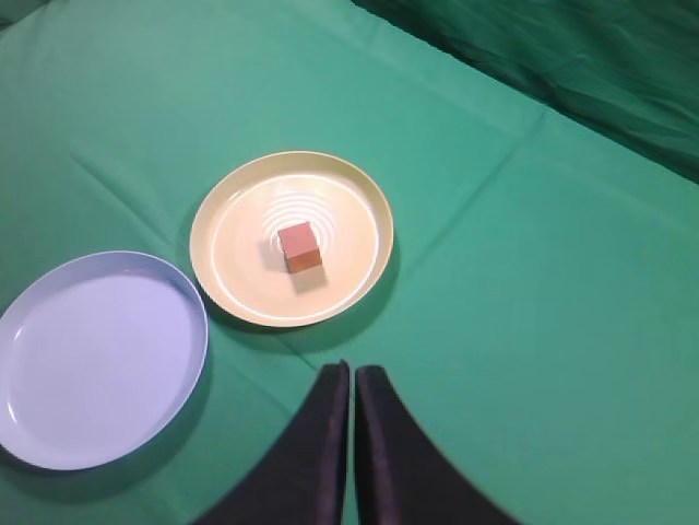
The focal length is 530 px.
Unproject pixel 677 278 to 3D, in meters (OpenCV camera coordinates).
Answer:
(0.284, 0.031, 0.472)

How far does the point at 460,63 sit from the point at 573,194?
205 mm

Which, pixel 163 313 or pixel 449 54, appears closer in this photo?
pixel 163 313

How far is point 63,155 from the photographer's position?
59.5 cm

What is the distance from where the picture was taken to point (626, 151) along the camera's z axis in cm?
53.9

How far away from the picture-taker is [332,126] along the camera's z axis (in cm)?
58.7

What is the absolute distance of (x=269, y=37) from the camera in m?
0.666

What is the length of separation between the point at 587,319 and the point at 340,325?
211 millimetres

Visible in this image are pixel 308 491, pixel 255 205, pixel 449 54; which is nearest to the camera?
pixel 308 491

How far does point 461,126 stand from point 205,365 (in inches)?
13.82

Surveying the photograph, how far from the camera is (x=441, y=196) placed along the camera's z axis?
1.741 ft

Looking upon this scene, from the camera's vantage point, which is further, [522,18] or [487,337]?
[522,18]

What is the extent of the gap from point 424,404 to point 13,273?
407mm

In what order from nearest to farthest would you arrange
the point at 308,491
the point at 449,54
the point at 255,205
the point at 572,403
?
1. the point at 308,491
2. the point at 572,403
3. the point at 255,205
4. the point at 449,54

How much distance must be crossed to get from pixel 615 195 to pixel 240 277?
0.363 meters

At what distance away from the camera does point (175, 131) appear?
0.600 metres

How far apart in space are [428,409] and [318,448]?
1.219 feet

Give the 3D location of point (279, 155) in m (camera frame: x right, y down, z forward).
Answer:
(-0.073, -0.087, 0.539)

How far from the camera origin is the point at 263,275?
490 millimetres

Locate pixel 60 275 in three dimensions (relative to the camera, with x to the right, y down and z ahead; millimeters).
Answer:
(-265, 29, 492)

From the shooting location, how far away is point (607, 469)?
15.87 inches

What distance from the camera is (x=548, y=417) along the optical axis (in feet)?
1.390

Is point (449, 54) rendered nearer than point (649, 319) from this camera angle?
No
